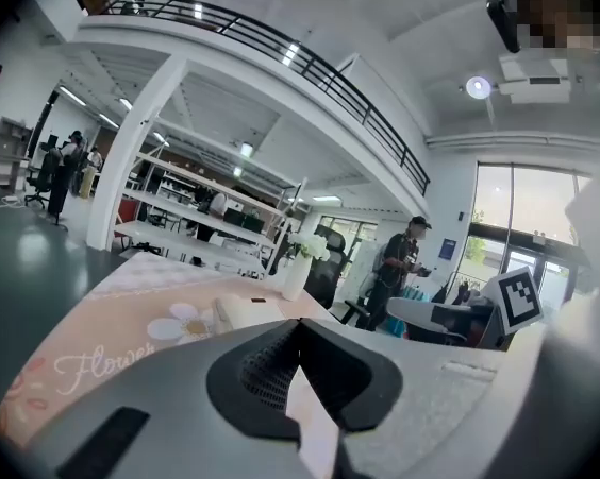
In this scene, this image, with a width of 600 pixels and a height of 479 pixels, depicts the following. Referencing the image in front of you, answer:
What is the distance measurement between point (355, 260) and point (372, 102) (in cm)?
368.7

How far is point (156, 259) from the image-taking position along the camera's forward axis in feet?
1.432

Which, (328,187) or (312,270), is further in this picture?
(328,187)

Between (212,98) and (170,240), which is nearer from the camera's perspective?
(170,240)

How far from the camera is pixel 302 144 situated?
2.744m

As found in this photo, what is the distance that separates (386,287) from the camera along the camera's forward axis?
5.268 feet

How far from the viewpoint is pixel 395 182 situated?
101.52 inches

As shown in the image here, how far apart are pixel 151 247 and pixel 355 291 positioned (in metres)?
4.317

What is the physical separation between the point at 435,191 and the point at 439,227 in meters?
0.971

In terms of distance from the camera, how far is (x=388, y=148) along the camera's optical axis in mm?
2687

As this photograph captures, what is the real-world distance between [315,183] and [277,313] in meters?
4.406

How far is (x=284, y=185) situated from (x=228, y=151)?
0.911 meters

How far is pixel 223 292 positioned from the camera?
1.490 feet

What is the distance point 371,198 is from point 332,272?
321.9cm

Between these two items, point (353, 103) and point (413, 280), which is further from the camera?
point (413, 280)

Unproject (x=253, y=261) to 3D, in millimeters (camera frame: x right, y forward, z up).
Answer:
(-653, 2213, -317)

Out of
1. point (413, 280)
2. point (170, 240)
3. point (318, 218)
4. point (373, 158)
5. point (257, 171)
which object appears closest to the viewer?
point (170, 240)

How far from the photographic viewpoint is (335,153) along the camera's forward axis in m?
2.627

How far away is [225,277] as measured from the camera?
1.824 ft

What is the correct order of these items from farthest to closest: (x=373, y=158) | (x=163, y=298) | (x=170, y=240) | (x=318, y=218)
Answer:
(x=318, y=218), (x=373, y=158), (x=170, y=240), (x=163, y=298)

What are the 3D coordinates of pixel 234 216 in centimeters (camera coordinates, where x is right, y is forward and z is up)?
(-99.7, 233.7, 35.6)

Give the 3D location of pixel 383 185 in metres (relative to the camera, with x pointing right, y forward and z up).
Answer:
(1.440, 2.514, 0.934)

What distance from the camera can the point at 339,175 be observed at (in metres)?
3.398
